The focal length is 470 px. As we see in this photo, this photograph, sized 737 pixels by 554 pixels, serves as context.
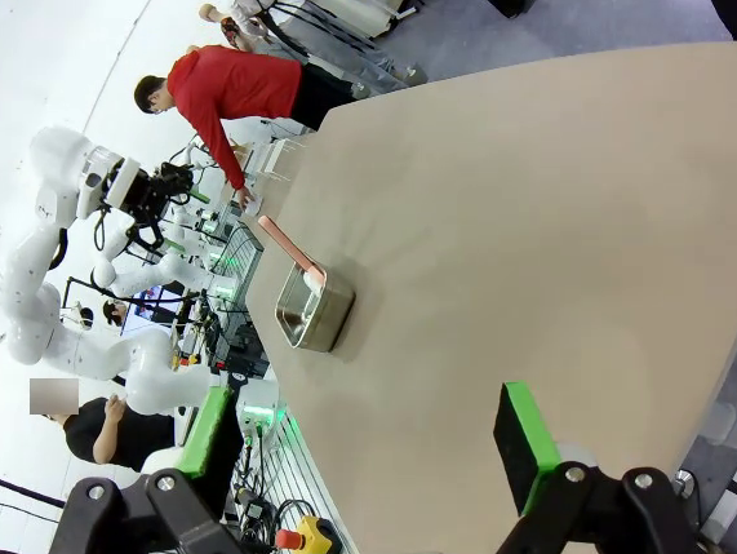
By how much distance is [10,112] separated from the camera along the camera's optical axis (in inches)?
136.90

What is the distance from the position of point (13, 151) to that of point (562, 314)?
505.9cm

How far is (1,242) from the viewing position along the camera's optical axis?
3745 mm

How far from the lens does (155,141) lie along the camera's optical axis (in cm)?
411.6

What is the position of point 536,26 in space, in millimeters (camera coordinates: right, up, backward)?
(855, 1282, -2058)

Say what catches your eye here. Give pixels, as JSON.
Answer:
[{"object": "small steel pan", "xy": [312, 311]}]

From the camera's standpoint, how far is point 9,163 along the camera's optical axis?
359.7cm

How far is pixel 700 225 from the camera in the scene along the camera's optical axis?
0.897ft

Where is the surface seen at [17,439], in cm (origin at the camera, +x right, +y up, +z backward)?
(-280.7, -129.9, -283.1)

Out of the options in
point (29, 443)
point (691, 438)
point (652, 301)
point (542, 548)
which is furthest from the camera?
point (29, 443)

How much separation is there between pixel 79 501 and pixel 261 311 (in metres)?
1.038

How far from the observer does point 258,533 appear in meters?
1.031

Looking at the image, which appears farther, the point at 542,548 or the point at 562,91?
the point at 562,91

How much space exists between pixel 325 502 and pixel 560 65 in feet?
2.720

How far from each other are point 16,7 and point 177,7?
72.12 inches

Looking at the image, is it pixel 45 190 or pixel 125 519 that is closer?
pixel 125 519

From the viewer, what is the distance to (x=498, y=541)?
32.5cm

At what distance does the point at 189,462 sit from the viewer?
10.2 cm
